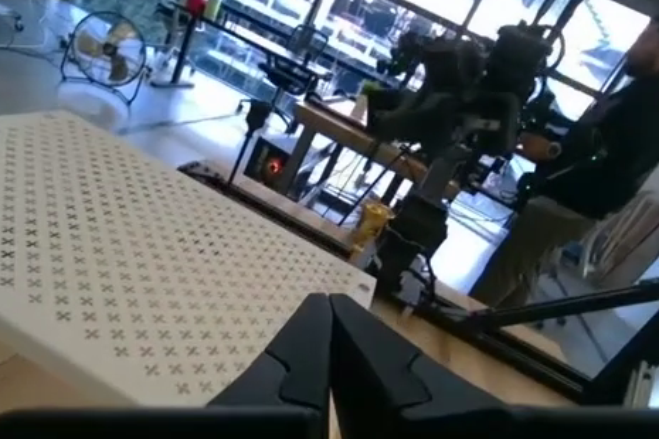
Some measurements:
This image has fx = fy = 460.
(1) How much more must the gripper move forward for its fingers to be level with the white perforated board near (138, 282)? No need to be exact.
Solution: around 6 inches
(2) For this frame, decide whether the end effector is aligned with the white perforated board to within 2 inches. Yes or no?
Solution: no
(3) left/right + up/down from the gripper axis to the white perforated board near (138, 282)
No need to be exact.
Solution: left by 4 inches, down by 2 inches
